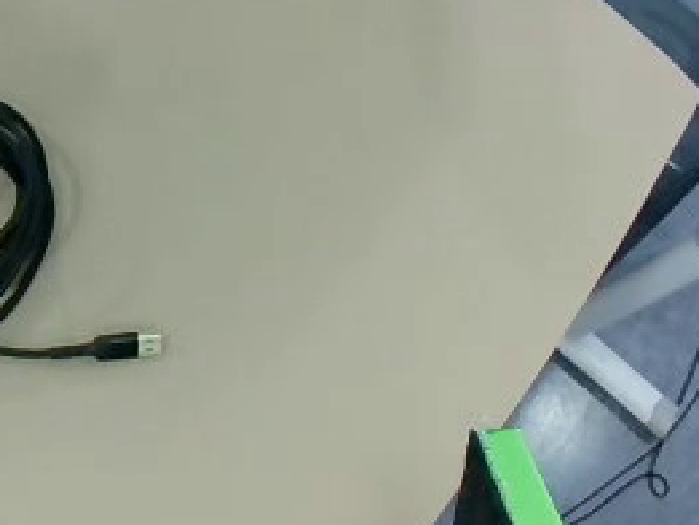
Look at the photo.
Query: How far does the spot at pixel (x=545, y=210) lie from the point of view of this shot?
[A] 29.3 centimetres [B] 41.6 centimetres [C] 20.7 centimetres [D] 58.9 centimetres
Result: [D] 58.9 centimetres
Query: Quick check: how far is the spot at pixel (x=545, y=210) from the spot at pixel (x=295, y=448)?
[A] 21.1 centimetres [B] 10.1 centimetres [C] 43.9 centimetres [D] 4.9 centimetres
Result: [A] 21.1 centimetres
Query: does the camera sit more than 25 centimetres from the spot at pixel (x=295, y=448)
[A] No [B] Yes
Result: [B] Yes
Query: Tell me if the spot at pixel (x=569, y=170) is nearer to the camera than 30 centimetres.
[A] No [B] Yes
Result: [A] No
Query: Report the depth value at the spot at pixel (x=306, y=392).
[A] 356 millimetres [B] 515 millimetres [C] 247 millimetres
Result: [B] 515 millimetres
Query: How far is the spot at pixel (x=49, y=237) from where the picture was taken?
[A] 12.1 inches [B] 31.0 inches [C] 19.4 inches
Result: [C] 19.4 inches
